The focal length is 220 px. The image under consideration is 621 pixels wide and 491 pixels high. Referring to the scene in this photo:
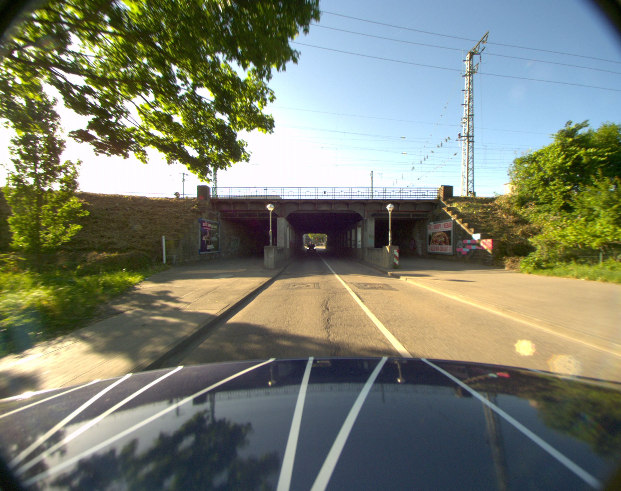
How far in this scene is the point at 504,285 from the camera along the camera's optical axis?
26.7 feet

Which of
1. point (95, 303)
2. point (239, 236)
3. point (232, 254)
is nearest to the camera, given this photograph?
point (95, 303)

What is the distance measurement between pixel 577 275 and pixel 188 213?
22.4 m

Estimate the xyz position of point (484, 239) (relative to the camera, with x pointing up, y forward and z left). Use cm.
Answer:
(56, 1443, -1143)

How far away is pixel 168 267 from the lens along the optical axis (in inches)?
521

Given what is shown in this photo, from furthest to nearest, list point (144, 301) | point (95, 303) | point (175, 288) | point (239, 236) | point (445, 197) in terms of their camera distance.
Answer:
point (239, 236)
point (445, 197)
point (175, 288)
point (144, 301)
point (95, 303)

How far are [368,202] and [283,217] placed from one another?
8.02 m

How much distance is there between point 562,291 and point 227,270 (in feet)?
48.1

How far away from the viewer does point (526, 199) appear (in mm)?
16060

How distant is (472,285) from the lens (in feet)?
27.7

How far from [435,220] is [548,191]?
23.2 ft

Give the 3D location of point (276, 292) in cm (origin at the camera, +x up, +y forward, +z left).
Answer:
(-160, 786, 127)

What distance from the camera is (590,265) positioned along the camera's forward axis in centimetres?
1040

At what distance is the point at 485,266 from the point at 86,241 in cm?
2411

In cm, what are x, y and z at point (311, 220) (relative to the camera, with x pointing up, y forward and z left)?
(319, 2522, -1)

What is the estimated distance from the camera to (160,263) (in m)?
13.2

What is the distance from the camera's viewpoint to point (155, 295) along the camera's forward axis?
684 centimetres

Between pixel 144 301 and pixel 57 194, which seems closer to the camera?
pixel 144 301

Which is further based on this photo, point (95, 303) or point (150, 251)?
point (150, 251)

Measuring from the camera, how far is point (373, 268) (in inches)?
607

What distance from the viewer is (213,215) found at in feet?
63.2

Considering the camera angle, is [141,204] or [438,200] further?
[438,200]

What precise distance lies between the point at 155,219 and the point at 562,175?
92.9ft
